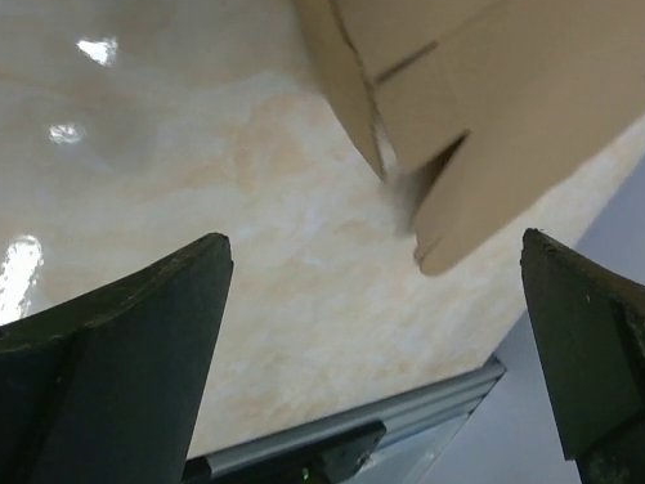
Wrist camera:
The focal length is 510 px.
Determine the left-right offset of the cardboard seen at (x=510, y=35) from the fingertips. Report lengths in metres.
Estimate: 0.065 metres right.
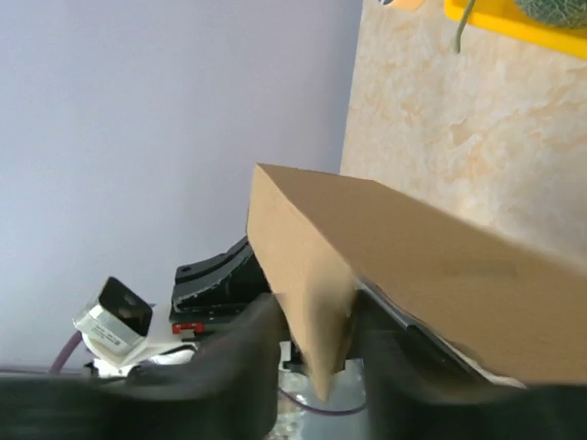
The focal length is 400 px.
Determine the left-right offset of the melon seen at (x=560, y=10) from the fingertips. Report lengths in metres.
Estimate: 0.153 metres right.
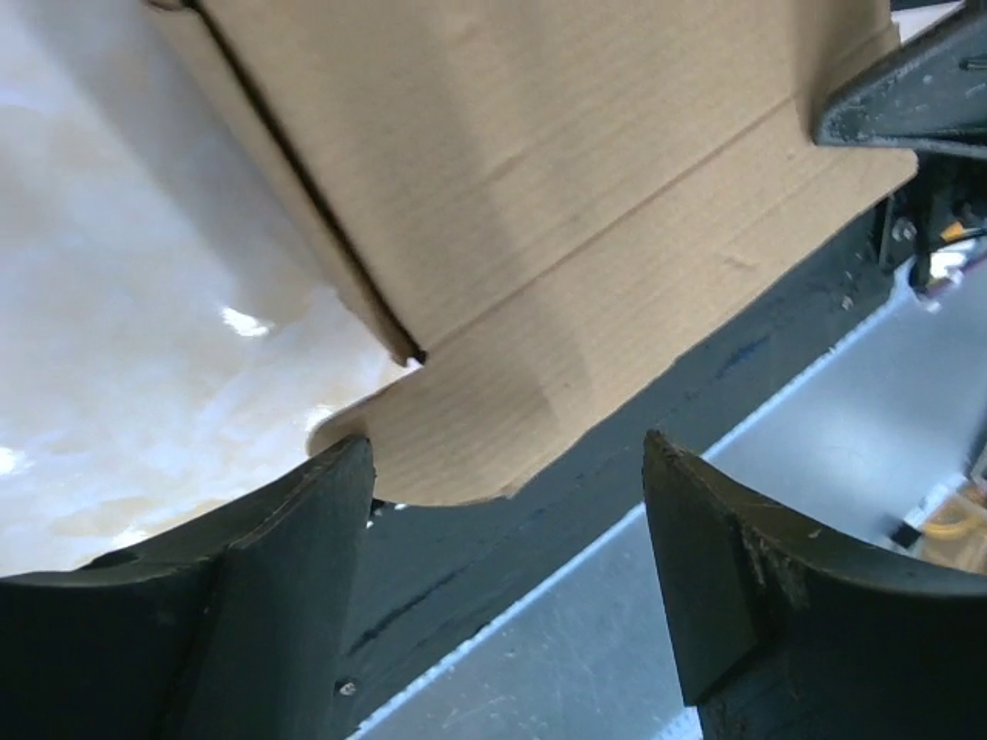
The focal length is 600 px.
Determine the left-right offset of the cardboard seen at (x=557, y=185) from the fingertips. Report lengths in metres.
Estimate: 0.012 metres right.
